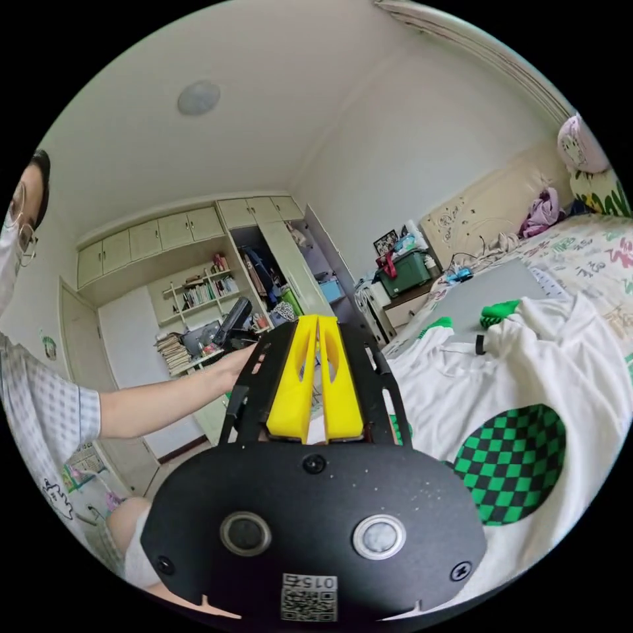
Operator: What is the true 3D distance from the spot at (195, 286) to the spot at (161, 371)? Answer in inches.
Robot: 56.4 in
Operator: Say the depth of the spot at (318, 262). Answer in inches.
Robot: 135.0 in
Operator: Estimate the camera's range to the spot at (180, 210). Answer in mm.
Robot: 2246 mm
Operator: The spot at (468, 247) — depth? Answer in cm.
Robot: 154.2 cm
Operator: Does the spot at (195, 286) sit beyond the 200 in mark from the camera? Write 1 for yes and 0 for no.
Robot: 0
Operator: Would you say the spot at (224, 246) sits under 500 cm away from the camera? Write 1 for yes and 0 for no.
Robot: 1
